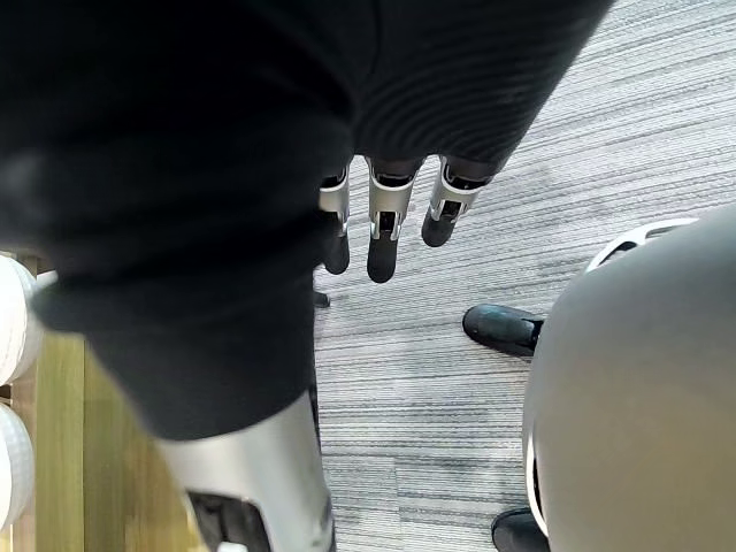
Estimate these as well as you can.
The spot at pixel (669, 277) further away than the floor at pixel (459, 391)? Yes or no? no
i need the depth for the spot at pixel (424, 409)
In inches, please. 22.6 inches
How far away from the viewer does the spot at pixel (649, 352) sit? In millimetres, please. 116 millimetres
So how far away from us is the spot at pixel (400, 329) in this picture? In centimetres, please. 60.0 centimetres
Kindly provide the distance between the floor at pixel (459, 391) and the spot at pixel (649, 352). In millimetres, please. 466 millimetres
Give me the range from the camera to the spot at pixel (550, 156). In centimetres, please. 54.2 centimetres
